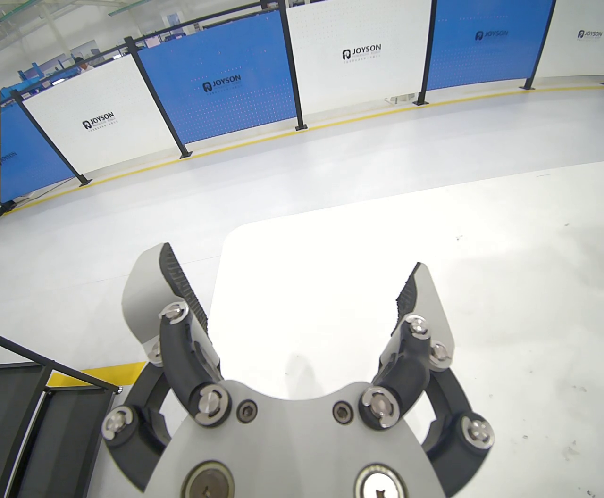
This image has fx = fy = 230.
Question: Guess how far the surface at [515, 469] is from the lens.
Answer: 16.1 cm

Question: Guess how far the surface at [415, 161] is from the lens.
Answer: 176.4 cm

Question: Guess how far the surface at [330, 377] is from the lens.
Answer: 24.2 cm

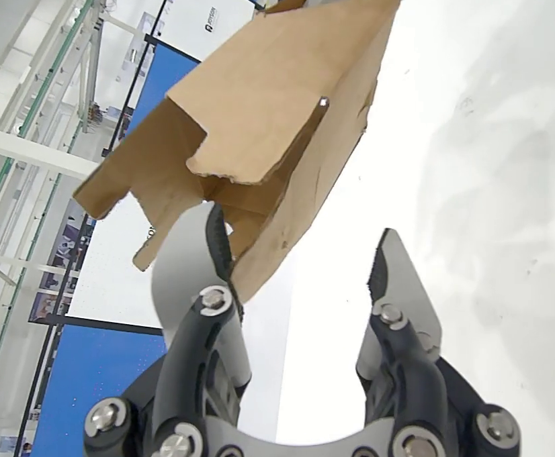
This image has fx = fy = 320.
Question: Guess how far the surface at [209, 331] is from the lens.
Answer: 8.2 cm

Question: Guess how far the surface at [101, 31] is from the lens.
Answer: 516.7 cm

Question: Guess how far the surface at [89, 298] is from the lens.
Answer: 241.7 cm

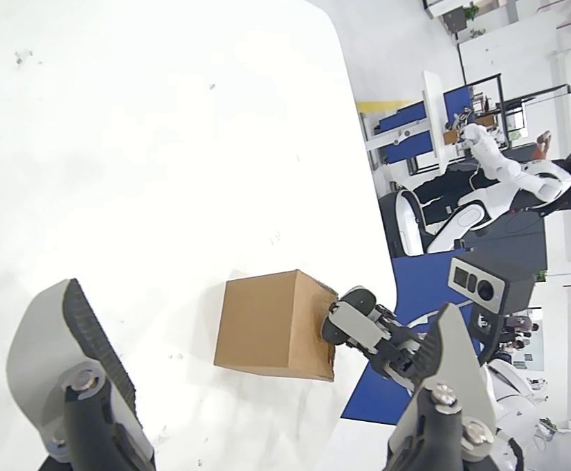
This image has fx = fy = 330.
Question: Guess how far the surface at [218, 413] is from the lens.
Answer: 26.8 cm

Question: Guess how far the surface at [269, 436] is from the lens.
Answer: 31.7 cm

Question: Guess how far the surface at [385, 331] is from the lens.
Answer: 28.7 cm

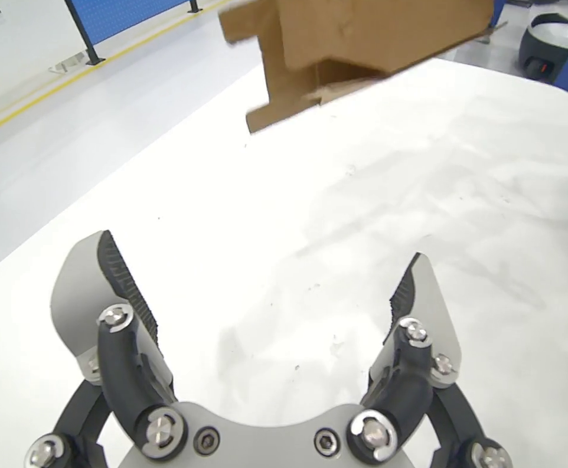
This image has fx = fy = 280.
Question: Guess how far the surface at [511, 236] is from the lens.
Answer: 32.3 cm

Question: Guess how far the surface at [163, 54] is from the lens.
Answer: 250.0 cm

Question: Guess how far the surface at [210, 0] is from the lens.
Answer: 332.9 cm

